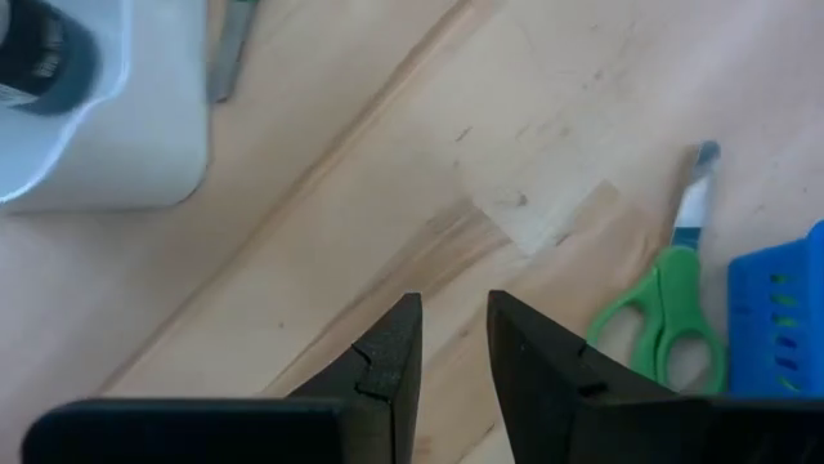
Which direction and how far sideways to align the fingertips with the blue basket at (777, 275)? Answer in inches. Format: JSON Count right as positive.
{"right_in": 4.5}
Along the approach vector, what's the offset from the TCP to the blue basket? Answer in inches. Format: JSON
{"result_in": 1.4}
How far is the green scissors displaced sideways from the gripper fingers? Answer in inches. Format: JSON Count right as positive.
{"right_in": 3.7}
